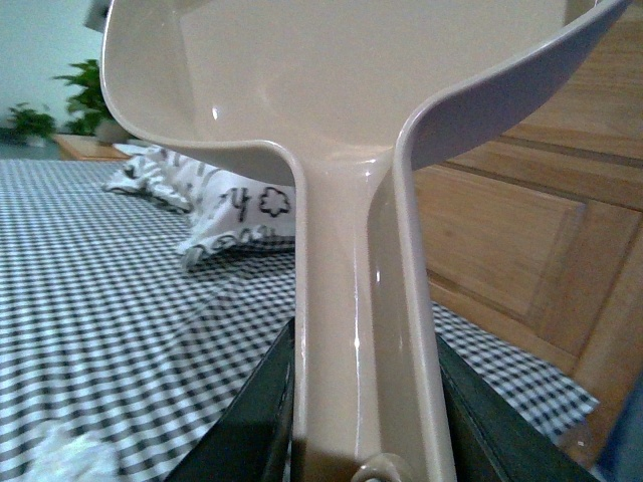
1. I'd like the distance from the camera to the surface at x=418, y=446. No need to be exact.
70 mm
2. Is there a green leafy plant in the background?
Yes, at the upper left
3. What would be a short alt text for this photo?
Beige gripper over a checked cloth
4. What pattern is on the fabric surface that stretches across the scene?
Black and white checks
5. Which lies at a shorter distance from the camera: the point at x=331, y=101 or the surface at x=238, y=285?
the point at x=331, y=101
